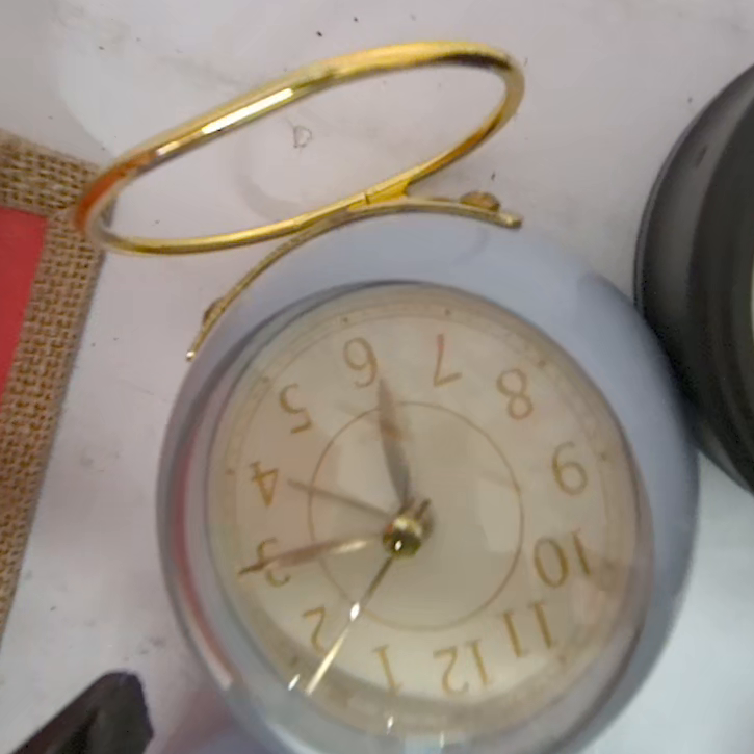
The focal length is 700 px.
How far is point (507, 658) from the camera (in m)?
0.100
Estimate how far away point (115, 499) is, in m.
0.153
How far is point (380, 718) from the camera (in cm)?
10.4
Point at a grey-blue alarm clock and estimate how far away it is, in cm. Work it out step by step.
Pixel: (426, 460)
Edge pixels: (160, 533), (644, 325)
Apparent span = sqrt((644 - 160)^2 + (533 - 325)^2) = 527 px
True span ≈ 7.8 cm
Distance = focal length * true span / apparent span = 700 * 7.8 / 527 = 10.4 cm
